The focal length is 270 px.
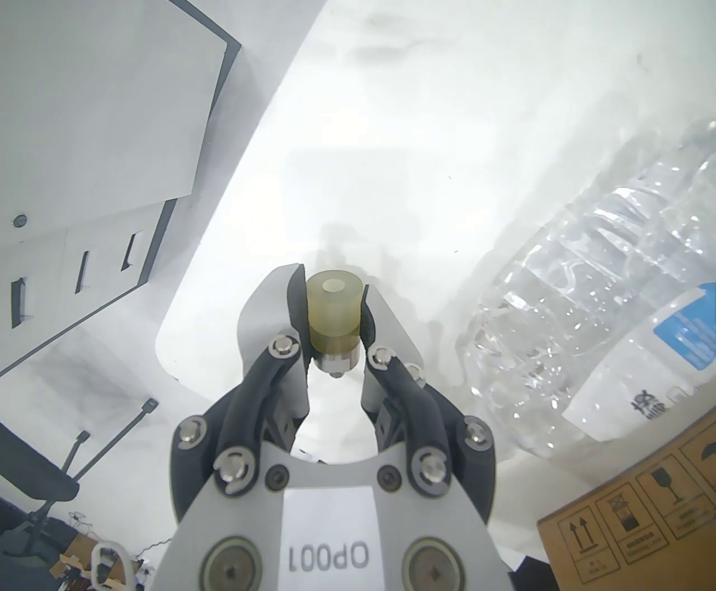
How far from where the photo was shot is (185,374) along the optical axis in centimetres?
18.1

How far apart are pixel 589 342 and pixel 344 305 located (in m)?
0.096

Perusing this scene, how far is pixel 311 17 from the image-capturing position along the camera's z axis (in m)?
0.541

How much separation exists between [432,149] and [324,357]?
102mm

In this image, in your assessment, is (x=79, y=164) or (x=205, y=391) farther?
(x=79, y=164)

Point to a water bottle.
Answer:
[586,314]

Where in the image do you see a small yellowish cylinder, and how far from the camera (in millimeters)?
(332, 326), 115 millimeters

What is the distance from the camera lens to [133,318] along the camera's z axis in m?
0.950

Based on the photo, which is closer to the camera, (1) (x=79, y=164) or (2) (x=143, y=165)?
(1) (x=79, y=164)

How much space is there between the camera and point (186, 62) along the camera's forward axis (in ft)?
1.490

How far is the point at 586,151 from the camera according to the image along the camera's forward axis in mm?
105

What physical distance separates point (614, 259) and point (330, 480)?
11.9 cm

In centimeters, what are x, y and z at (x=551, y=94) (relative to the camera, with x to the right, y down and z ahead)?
(8.4, -7.8, 9.8)

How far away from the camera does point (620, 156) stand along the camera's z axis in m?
0.104

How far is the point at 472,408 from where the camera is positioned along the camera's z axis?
16.7cm

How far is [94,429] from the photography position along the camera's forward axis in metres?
1.324

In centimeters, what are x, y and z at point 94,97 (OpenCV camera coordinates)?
(-33.3, -26.2, 32.8)

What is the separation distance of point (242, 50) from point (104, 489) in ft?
8.421
